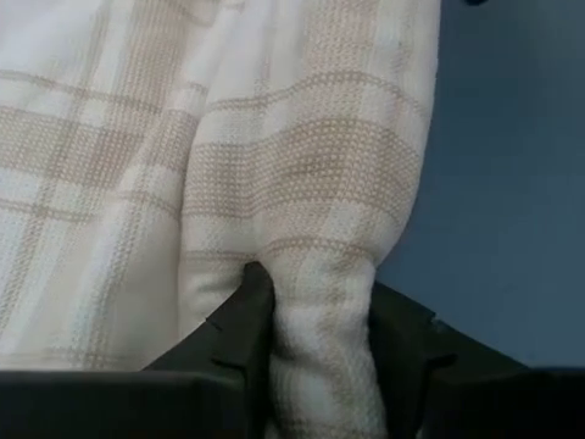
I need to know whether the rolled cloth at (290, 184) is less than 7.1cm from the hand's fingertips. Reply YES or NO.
YES
